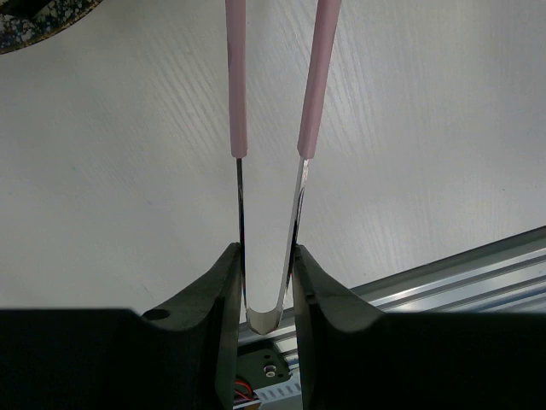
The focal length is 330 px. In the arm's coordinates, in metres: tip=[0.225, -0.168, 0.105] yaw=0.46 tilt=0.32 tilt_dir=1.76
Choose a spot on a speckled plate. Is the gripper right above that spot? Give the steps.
Speckled plate: pixel (21, 30)
Where the gripper would land: (259, 162)
Gap right in the image ~ -0.117 m
Gap up in the image ~ 0.082 m
Image right, in the arm's axes = (cos(yaw), sin(yaw)) = (cos(0.46), sin(0.46)) = (0.896, 0.444)
Image up, in the arm's axes = (-sin(yaw), cos(yaw)) = (-0.444, 0.896)
Move = gap right * image right + gap up * image up = -0.117 * (0.896, 0.444) + 0.082 * (-0.444, 0.896) = (-0.141, 0.022) m
New position = tip + move = (0.225, -0.168) + (-0.141, 0.022) = (0.084, -0.146) m
Length of the move = sqrt((-0.141)**2 + 0.022**2) = 0.143 m
Lined up (within 0.02 m)? 0.143 >= 0.02, so no
